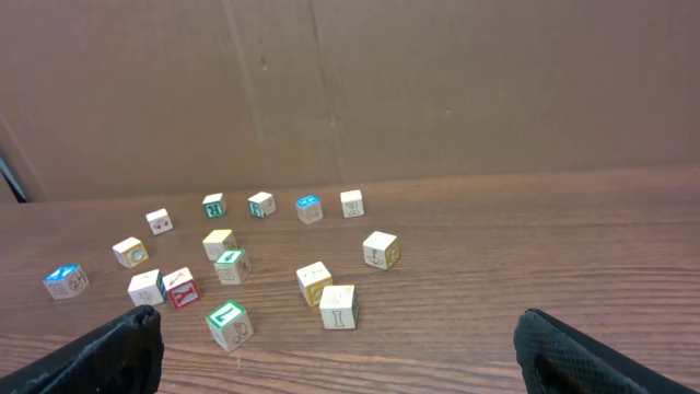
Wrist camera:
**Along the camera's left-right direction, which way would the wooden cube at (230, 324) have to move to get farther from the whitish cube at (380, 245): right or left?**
left

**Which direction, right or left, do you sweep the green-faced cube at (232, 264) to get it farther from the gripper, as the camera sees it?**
left

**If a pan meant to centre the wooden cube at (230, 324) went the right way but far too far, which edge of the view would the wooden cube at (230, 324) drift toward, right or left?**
right

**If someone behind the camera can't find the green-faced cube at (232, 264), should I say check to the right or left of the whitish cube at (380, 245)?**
left

